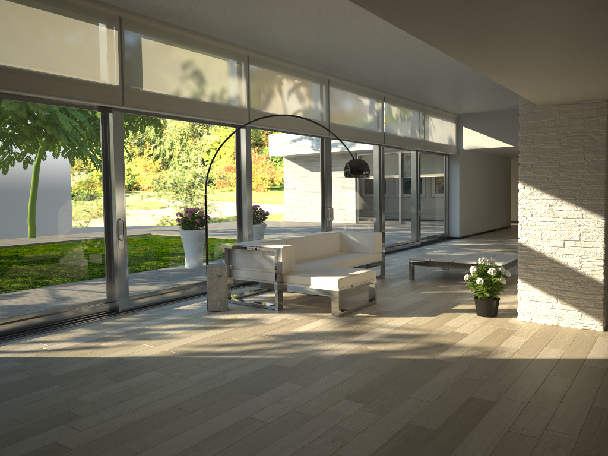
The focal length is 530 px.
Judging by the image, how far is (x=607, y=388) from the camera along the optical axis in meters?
3.20

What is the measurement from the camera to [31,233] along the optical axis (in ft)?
15.7

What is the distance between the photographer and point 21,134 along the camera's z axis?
4695mm

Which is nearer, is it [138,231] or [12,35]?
[12,35]

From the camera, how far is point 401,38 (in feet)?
20.9

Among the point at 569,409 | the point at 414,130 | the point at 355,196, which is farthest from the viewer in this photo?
the point at 414,130

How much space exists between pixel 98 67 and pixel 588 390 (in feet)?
15.8

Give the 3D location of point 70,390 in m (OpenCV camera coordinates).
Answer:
(-1.46, 1.06, 3.29)

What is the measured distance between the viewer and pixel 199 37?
6.01 m

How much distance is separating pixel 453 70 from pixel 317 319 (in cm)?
495

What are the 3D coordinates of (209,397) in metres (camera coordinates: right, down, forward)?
(-0.56, 1.05, 3.14)

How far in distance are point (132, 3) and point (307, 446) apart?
14.4 ft

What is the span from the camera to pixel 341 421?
279 cm

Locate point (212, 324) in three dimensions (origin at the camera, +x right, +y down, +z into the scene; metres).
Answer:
(-0.85, 0.96, 4.89)

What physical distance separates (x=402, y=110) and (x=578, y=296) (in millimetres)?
6532

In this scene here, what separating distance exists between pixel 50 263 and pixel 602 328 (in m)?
4.95

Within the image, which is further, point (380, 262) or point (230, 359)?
point (380, 262)

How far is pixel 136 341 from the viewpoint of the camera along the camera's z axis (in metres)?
4.36

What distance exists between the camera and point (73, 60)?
190 inches

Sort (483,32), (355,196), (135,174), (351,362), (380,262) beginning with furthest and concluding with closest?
1. (355,196)
2. (380,262)
3. (135,174)
4. (351,362)
5. (483,32)

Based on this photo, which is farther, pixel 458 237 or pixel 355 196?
pixel 458 237

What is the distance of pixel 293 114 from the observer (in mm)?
7509

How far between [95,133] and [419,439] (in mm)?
4255
